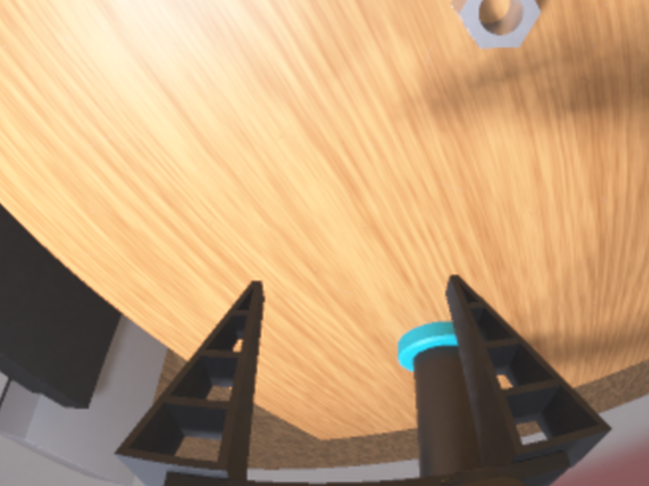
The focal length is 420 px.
Input: So how far is the point at [175, 188] from the nut near [509, 22]? Use a full sentence.
Output: distance from the point at [175, 188] to the nut near [509, 22] is roughly 0.247 m
Input: How far back from the lens is the point at [175, 188]? Use a full sentence.
Output: Seen from the camera, the point at [175, 188] lies at a depth of 0.293 m.
Input: What's the depth of the nut near [509, 22] in this frame? Use a full sentence.
Output: Along the camera's viewing axis, the nut near [509, 22] is 0.182 m out.
Input: 0.57 m: is the point at [442, 188] farther than that from the camera? Reply YES or NO.
Output: NO
Input: Report the depth value at the point at [113, 475]. Use a full sentence.
Output: In camera coordinates, the point at [113, 475] has a depth of 1.455 m.
Input: Identify the one closer to the camera: the point at [70, 263] or the point at [70, 392]. Use a full sentence.
Output: In the depth comparison of the point at [70, 263] and the point at [70, 392], the closer one is the point at [70, 263].
Input: Which is the more faraway one, the point at [598, 42] or the point at [48, 326]? Use a full sentence.
Output: Of the point at [598, 42] and the point at [48, 326], the one sitting further away is the point at [48, 326].
Input: Calculate the distance from the point at [48, 326] to the point at [70, 263]. Use a full sentence.
Output: The real-world distance between the point at [48, 326] and the point at [70, 263] is approximately 1.175 m.
